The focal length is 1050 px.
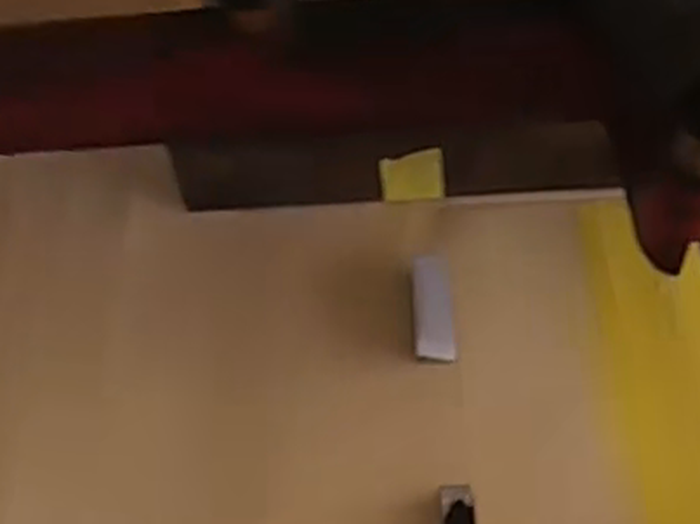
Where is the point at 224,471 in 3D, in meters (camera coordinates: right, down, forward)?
(-0.036, 0.060, 0.301)

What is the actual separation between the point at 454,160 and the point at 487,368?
7.6cm

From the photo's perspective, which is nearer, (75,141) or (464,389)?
(464,389)

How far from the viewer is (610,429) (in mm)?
305

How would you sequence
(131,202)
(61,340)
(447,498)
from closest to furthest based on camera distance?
1. (447,498)
2. (61,340)
3. (131,202)

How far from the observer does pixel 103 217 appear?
383 mm

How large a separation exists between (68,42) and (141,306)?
0.285 feet

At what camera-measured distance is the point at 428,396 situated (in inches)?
12.43

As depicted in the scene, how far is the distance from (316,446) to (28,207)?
152mm

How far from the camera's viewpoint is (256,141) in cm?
35.4

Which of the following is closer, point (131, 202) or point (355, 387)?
point (355, 387)

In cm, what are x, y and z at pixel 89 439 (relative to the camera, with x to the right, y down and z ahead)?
(-7.7, 5.3, 31.4)

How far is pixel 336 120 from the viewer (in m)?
0.346

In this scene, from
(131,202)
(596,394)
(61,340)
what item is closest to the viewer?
(596,394)

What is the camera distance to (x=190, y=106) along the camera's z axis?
1.139ft

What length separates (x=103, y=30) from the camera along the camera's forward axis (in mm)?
341

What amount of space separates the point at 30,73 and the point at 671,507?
235mm

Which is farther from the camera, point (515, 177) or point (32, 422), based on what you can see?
point (515, 177)

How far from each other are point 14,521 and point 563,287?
0.182 metres

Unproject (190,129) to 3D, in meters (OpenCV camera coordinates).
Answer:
(-0.052, -0.043, 0.350)

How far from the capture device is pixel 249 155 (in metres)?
0.357

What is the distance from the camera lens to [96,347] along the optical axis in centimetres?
34.2

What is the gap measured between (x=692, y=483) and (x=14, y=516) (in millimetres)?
192
